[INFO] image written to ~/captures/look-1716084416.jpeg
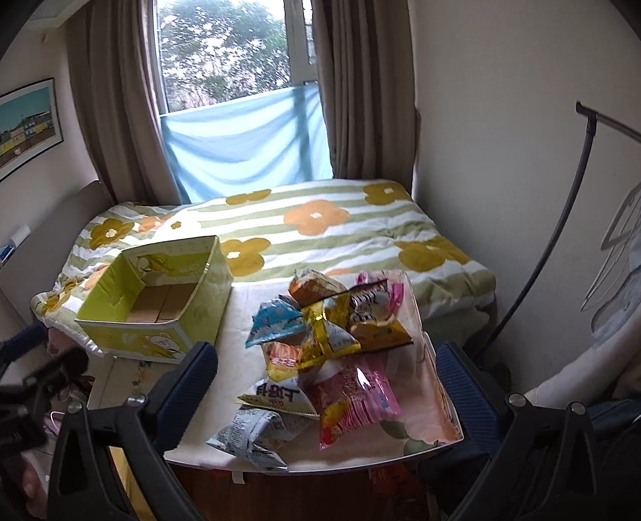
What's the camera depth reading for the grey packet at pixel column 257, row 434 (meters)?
approximately 0.250 metres
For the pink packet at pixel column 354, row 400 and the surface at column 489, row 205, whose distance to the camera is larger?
the surface at column 489, row 205
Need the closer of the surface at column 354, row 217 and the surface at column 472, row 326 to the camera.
the surface at column 472, row 326
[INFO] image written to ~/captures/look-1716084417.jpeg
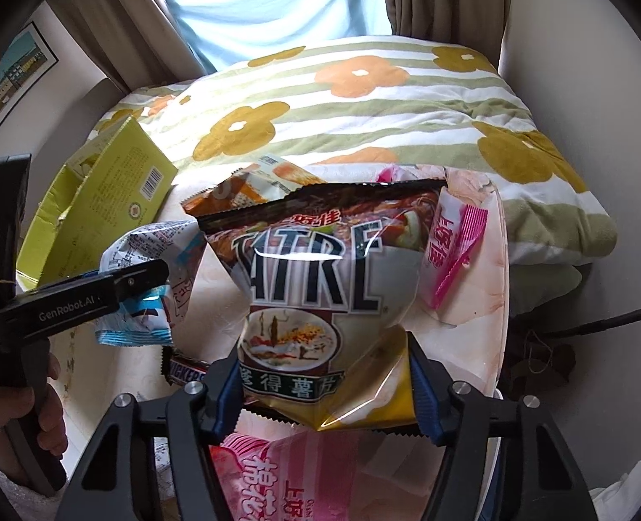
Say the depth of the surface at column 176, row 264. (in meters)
approximately 0.163 metres
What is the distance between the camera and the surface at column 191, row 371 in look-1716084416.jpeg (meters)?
approximately 0.086 metres
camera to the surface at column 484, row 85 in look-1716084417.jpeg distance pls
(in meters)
approximately 0.498 metres
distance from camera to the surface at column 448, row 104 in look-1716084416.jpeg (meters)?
approximately 0.899 metres
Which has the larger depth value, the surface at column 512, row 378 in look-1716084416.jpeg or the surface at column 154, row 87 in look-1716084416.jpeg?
the surface at column 154, row 87 in look-1716084416.jpeg
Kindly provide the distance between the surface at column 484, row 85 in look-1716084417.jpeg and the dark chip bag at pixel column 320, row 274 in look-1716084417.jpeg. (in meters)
approximately 0.809 metres
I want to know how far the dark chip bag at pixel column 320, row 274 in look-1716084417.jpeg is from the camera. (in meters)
approximately 0.081 metres
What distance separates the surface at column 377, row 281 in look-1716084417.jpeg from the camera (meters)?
approximately 0.083 metres
